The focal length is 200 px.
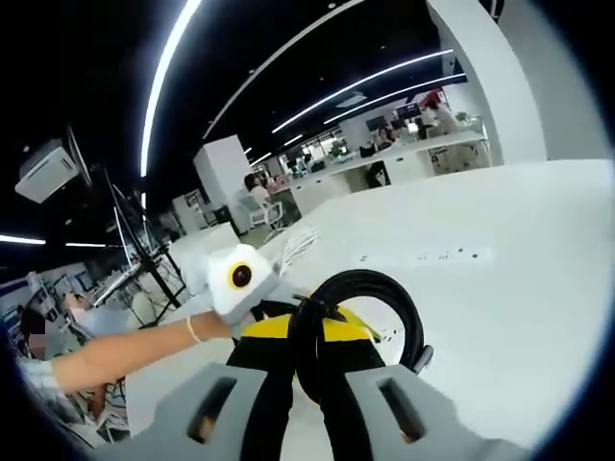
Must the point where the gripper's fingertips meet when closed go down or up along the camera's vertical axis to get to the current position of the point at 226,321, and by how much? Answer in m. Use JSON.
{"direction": "down", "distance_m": 0.040}

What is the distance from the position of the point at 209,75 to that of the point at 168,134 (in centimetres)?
170.5

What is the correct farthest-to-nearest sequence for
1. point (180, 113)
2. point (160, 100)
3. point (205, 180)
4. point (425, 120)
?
point (205, 180) > point (425, 120) > point (180, 113) > point (160, 100)

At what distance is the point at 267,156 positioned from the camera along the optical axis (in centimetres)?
521.6

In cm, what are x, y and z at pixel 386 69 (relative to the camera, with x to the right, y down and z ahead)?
(172.8, -340.9, 303.9)

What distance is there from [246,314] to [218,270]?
0.196 feet

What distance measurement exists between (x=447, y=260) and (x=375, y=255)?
0.155 meters

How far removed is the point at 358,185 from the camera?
2899 millimetres

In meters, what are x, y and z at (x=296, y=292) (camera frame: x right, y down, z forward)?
(-0.010, 0.070, 0.220)

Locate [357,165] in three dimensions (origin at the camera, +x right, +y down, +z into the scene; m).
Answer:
(0.660, -0.811, 2.403)

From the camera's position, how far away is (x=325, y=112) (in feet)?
15.192

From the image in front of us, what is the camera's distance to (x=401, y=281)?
296mm

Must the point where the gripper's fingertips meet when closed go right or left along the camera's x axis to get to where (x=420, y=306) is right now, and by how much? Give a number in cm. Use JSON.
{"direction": "right", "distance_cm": 14.6}

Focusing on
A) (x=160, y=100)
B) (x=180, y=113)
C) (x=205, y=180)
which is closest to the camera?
(x=160, y=100)

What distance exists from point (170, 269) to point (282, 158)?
406.7 centimetres

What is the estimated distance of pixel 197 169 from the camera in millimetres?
4518

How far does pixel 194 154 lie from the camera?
14.778ft

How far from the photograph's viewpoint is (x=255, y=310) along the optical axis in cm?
21.2

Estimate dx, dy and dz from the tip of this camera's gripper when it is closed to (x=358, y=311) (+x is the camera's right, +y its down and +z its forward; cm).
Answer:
(6.9, 6.7, 15.3)

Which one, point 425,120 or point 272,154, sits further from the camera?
point 272,154

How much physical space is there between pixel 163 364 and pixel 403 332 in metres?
0.473

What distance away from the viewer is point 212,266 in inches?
7.09

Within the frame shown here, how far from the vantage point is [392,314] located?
246 mm

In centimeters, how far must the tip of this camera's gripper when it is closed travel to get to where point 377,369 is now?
7.1

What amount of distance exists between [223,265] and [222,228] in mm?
2105

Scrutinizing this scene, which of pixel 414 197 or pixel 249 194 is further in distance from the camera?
pixel 249 194
